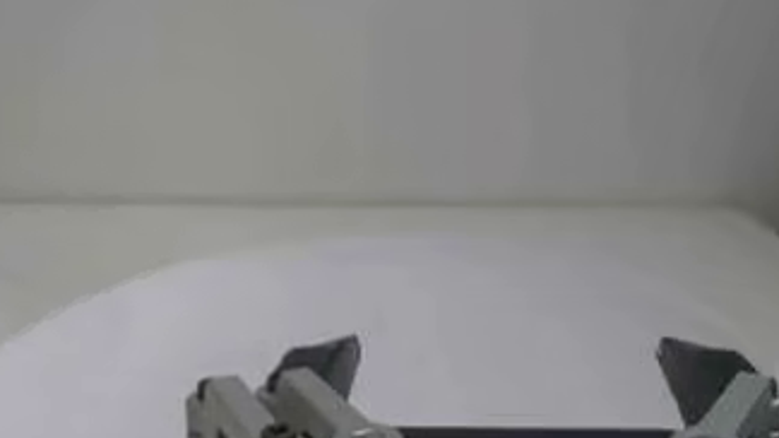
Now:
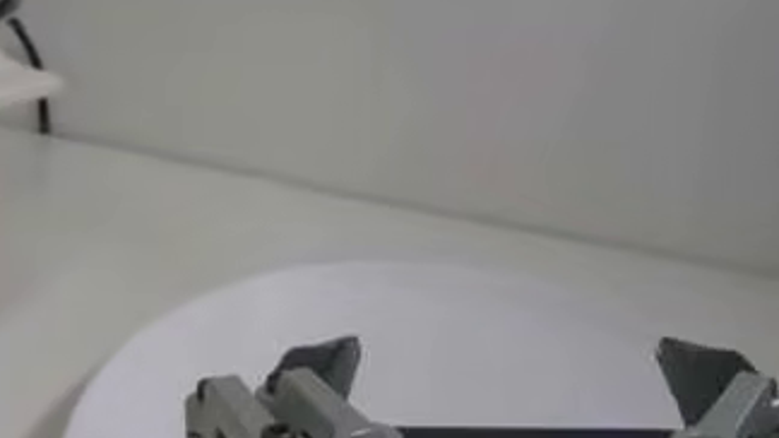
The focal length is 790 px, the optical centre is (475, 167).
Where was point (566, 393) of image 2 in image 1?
[482, 331]
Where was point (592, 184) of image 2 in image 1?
[492, 140]
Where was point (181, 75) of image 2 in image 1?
[50, 110]
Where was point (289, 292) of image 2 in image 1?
[175, 285]
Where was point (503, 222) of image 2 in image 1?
[412, 197]
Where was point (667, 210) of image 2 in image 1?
[571, 152]
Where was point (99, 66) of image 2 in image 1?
out of view
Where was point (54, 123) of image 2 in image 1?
out of view
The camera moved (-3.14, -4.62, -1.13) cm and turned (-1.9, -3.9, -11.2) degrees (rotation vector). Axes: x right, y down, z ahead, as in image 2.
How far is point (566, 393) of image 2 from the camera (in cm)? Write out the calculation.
Match in image 1: (482, 331)
Lens distortion: small
Without the rotation = (482, 331) rotated by (1.9, 3.9, 11.2) degrees = (506, 308)
Parallax in y = 308 - 393 = -85 px
Pixels from centre = 308 - 167 = 141 px
Depth = (focal length × move down - pixels from centre × move ahead) / parallax = (790 × (-4.62) - 141 × (-1.13)) / (-85) = (-3649.8 - (-159.33)) / (-85) = -3490.47 / (-85) = 41.1 cm
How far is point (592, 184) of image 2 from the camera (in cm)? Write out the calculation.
Match in image 1: (492, 140)
Lens distortion: small
Without the rotation = (492, 140) rotated by (1.9, 3.9, 11.2) degrees = (553, 123)
Parallax in y = 123 - 184 = -61 px
Pixels from centre = 123 - 167 = -44 px
Depth = (focal length × move down - pixels from centre × move ahead) / parallax = (790 × (-4.62) - (-44) × (-1.13)) / (-61) = (-3649.8 - 49.72) / (-61) = -3699.52 / (-61) = 60.6 cm
